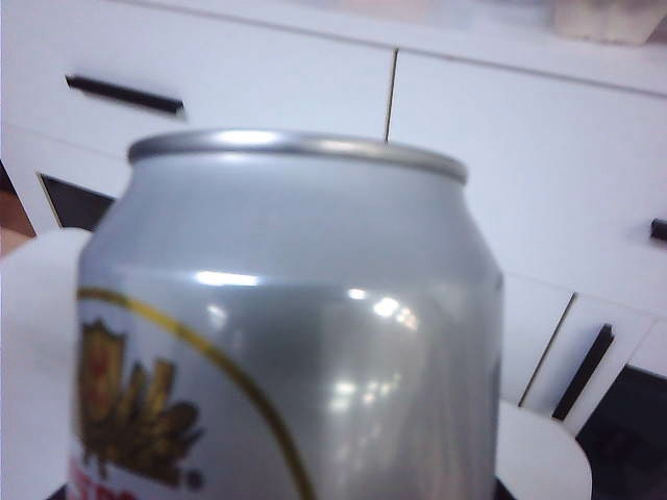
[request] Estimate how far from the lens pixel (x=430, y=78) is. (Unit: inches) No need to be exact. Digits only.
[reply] 15
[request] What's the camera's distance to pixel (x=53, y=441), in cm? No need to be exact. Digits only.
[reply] 44
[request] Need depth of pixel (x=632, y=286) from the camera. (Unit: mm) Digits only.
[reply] 420
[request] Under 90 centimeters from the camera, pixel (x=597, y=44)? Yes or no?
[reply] Yes
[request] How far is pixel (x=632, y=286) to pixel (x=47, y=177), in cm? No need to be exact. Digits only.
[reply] 76
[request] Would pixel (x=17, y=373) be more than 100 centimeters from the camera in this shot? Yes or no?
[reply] No
